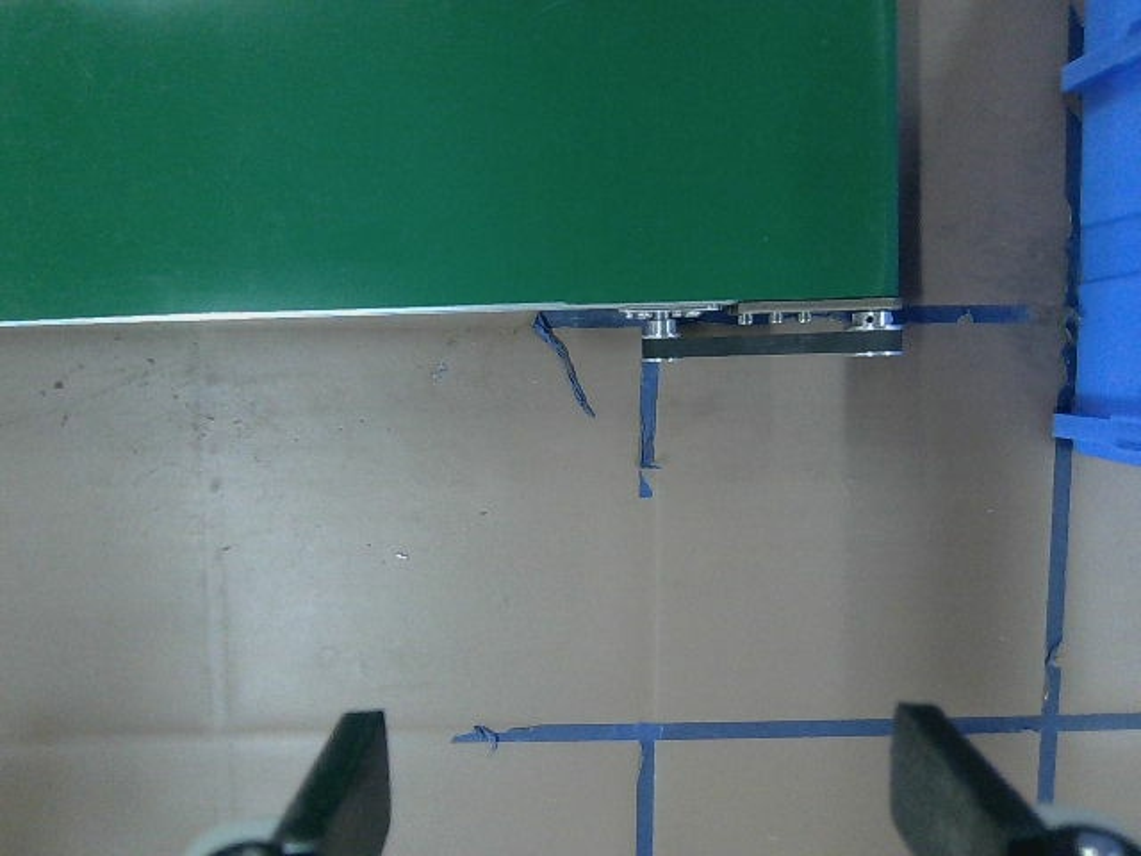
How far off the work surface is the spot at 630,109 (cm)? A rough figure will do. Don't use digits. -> seven centimetres
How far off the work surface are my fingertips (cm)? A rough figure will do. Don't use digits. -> thirty-one centimetres
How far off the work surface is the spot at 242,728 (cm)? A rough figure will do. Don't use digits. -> zero centimetres
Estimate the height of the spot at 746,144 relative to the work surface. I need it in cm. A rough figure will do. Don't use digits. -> seven centimetres
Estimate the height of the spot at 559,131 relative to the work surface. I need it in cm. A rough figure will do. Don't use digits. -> seven centimetres
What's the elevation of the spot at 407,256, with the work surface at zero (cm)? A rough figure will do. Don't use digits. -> seven centimetres
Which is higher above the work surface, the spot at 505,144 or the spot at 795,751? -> the spot at 505,144
